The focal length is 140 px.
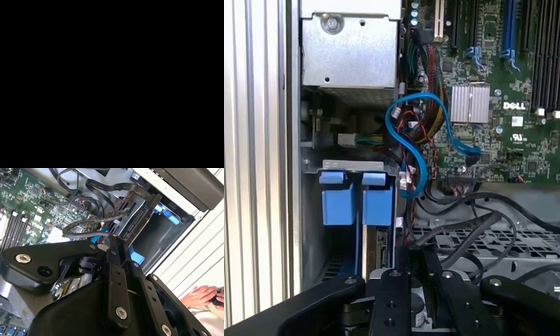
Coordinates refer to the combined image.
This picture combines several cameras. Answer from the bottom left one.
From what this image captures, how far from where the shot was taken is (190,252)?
38.6 cm

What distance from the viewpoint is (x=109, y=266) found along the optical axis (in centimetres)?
9.6

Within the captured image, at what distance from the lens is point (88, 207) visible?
1.020 ft

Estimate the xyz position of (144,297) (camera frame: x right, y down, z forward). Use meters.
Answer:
(0.021, 0.028, 0.085)

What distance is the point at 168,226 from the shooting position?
0.230 m

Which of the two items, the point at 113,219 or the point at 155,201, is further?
the point at 113,219

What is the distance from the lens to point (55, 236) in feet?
1.077

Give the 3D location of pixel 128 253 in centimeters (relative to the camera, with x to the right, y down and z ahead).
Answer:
(1.8, 0.2, 14.4)

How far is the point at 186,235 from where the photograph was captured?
0.614 feet

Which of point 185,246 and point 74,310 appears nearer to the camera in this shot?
point 74,310

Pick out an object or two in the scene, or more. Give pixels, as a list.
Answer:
- grey disk wire [84, 234]

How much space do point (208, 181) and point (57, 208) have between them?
27.4 cm

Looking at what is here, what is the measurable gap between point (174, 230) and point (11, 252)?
20.5 centimetres

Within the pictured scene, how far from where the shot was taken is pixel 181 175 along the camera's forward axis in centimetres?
15.1

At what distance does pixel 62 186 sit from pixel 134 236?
0.200m

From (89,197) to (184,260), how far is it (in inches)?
12.17

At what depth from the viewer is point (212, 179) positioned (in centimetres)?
15.9

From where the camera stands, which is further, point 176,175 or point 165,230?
point 165,230
